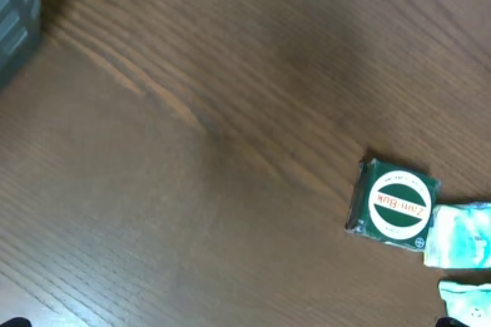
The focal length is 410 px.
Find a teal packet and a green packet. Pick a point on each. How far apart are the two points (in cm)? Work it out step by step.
Teal packet: at (471, 242), depth ≈ 33.2 cm
Green packet: at (393, 198), depth ≈ 33.0 cm
Offset across the image ≈ 7.5 cm
Depth offset = 33.2 - 33.0 = 0.2 cm
Distance = sqrt(offset across the image^2 + depth offset^2) = sqrt(7.5^2 + 0.2^2) = 7.5 cm
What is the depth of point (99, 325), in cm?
31.4
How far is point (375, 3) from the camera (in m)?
0.372
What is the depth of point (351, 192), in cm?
35.3
